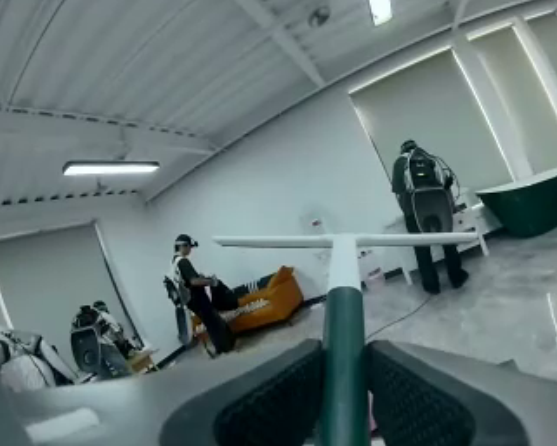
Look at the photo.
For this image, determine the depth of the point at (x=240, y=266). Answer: Its depth is about 165.1 inches.
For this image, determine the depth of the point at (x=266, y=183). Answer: Its depth is about 149.6 inches.
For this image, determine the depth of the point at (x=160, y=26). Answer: Its depth is about 65.6 inches.
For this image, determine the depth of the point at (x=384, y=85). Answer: Its depth is about 117.7 inches.
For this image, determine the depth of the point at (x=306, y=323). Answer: Its depth is about 124.4 inches.
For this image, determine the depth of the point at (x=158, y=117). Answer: Its depth is about 111.7 inches.
